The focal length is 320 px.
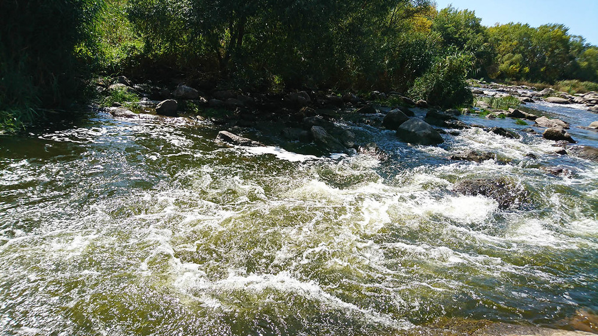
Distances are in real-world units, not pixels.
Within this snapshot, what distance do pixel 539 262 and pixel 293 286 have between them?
4213 millimetres

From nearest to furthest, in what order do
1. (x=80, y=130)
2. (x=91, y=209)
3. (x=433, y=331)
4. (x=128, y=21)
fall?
1. (x=433, y=331)
2. (x=91, y=209)
3. (x=80, y=130)
4. (x=128, y=21)

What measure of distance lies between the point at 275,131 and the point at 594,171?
1059cm

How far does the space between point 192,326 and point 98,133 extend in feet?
26.3

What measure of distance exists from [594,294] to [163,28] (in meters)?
17.1

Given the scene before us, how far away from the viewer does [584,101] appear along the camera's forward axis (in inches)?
1353

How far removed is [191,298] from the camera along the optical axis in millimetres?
4017

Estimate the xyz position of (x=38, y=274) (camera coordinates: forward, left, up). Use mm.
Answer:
(4124, 3332, -1360)

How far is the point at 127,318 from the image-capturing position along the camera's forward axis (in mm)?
3648

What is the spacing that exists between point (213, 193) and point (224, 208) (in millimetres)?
760

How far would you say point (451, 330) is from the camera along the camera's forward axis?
12.4 ft

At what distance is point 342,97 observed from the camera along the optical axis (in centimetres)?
1792

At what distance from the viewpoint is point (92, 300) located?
3.85m

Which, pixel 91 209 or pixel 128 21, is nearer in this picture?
pixel 91 209

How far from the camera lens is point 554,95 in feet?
125

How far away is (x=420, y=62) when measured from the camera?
2073 cm

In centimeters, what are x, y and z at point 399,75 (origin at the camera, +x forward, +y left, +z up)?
(2162, -675, 625)

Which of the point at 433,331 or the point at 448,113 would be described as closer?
the point at 433,331

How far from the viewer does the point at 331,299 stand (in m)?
4.18

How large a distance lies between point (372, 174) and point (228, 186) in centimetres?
396

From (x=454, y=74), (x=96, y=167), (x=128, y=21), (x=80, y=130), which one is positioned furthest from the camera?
(x=454, y=74)

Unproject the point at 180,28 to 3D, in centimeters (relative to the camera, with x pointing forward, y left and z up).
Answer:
(1505, 554, 650)

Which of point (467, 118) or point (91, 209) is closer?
point (91, 209)
